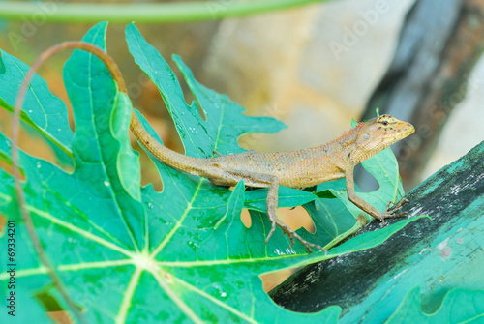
What's the distance from my viewpoint to the lizard at (264, 162)? 181 mm
